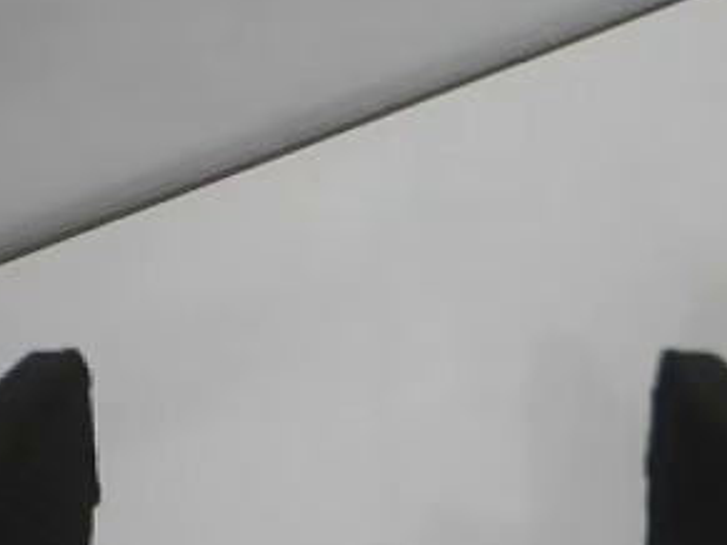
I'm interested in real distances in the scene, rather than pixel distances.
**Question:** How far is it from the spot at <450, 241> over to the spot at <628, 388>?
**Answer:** 0.058 meters.

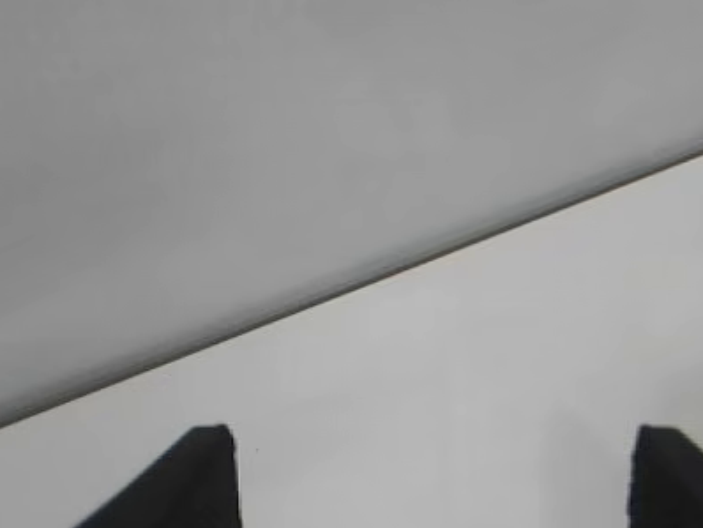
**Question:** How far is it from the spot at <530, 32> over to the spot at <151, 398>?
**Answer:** 0.182 meters.

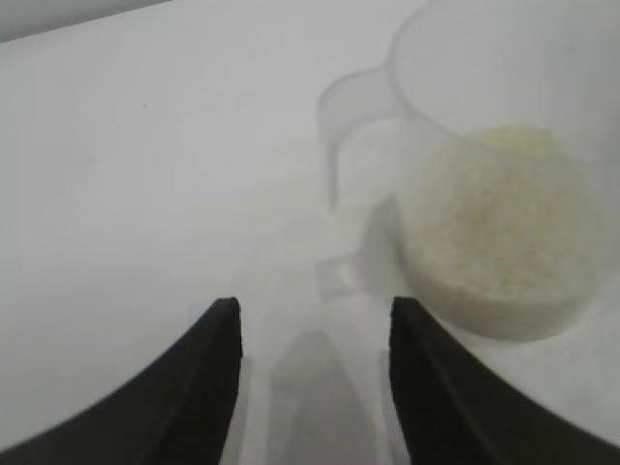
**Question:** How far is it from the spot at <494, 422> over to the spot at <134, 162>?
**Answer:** 0.198 meters.

